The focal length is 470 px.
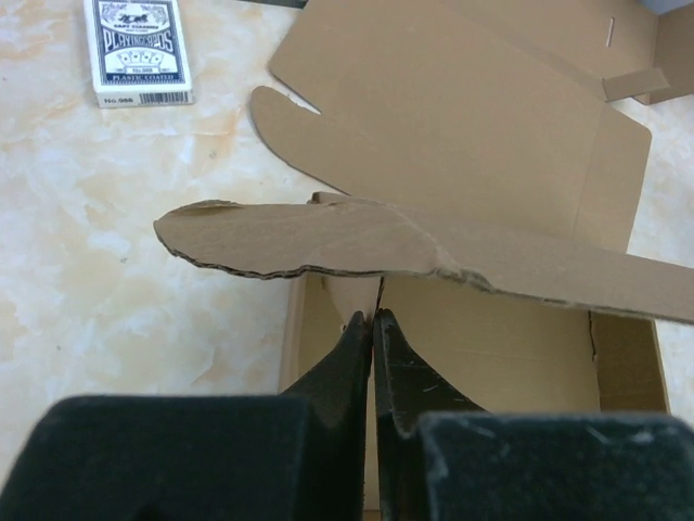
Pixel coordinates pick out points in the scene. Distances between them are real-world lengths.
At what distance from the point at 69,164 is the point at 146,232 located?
71mm

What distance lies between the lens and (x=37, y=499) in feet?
0.101

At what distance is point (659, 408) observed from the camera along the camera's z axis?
1.031 ft

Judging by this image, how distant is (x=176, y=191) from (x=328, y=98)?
15.2cm

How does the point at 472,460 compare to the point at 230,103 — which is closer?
the point at 472,460

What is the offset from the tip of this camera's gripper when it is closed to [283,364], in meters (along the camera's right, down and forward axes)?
(-0.050, 0.048, 0.159)

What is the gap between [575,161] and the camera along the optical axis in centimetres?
44.8

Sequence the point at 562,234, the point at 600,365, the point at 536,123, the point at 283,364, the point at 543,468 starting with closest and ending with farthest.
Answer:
the point at 543,468 < the point at 283,364 < the point at 600,365 < the point at 562,234 < the point at 536,123

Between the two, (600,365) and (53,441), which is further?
(600,365)

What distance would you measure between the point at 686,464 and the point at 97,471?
1.54 inches

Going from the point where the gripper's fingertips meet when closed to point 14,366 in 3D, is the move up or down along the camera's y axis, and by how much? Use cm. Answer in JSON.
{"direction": "down", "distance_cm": 4.1}

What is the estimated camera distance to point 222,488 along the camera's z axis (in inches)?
1.20

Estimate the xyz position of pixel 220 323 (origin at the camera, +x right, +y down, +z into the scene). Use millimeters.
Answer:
(-83, 42, 315)

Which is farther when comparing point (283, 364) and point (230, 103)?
point (230, 103)

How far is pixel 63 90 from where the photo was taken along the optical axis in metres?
0.345

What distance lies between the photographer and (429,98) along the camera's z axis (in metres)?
0.429

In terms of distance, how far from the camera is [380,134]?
1.322 ft

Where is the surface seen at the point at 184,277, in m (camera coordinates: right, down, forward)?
(-0.108, 0.011, 0.320)

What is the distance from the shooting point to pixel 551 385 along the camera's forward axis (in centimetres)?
35.3

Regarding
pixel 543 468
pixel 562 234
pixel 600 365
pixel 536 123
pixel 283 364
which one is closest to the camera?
pixel 543 468

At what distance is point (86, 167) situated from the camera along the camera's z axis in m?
0.329

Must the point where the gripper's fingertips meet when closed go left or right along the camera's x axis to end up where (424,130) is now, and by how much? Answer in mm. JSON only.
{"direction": "right", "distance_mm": 61}

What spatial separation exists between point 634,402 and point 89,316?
38.0 cm

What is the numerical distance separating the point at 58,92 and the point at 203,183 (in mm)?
120

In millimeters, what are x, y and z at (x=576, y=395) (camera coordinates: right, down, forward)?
(179, 105, 354)

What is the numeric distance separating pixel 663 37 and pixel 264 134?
21.18 inches

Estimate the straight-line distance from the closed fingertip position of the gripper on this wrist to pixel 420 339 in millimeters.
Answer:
201
